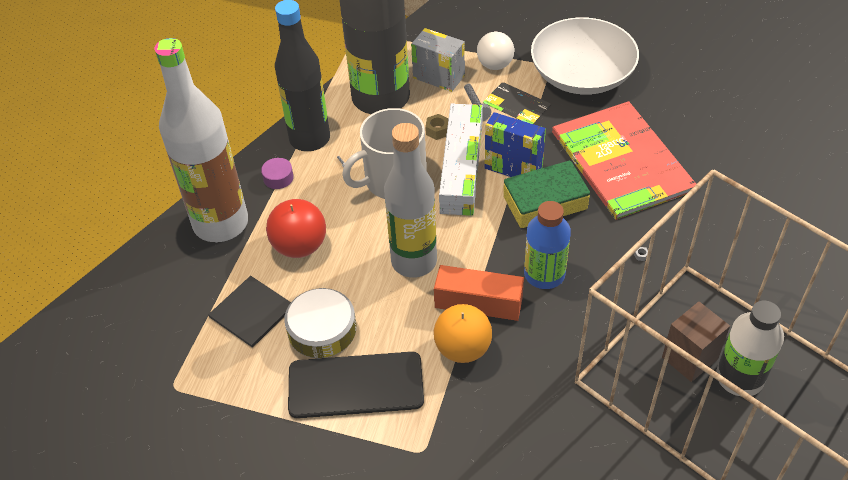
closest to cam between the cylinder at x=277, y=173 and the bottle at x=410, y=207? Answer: the bottle
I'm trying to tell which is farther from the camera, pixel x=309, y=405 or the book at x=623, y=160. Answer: the book at x=623, y=160
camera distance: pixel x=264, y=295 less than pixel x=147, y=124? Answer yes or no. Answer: yes
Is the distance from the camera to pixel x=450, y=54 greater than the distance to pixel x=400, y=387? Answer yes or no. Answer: yes
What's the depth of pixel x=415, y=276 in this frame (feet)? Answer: 4.2 feet
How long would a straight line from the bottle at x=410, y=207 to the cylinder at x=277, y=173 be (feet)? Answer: 0.9 feet
